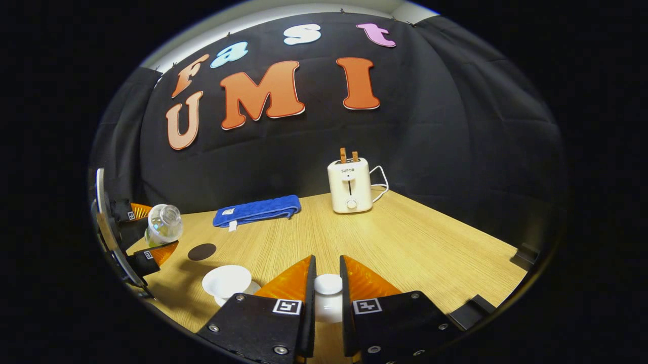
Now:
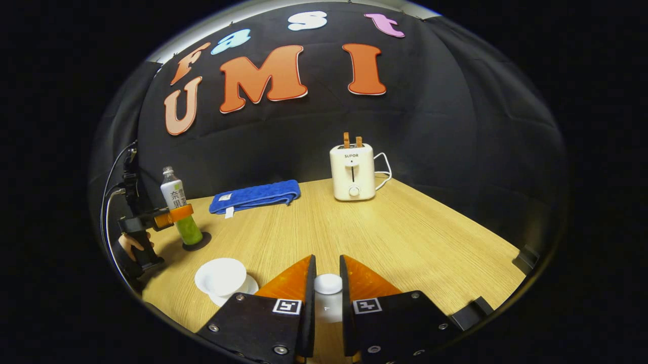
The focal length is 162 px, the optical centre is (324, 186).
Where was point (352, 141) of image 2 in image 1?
[349, 156]
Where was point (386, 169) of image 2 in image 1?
[382, 181]
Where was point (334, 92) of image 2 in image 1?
[330, 108]
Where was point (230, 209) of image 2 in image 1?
[233, 223]
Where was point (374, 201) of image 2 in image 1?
[372, 212]
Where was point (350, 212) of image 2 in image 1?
[348, 223]
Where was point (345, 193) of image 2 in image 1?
[343, 206]
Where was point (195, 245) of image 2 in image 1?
[200, 255]
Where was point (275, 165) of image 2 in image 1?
[275, 180]
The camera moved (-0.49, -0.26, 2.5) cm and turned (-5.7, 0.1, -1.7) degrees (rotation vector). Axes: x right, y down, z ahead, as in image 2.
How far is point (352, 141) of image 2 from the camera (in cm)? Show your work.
Same point in image 1: (349, 156)
Lens distortion: too large to triangulate
Depth by eye ≈ 69.9 cm
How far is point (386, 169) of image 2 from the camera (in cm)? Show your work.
Same point in image 1: (382, 181)
Lens distortion: small
With the camera's turn undone = (382, 181) rotated by (5.7, -0.1, 1.7) degrees = (382, 167)
Shift in x = 382 − 386 = -4 px, too small to triangulate
Depth by eye ≈ 76.3 cm
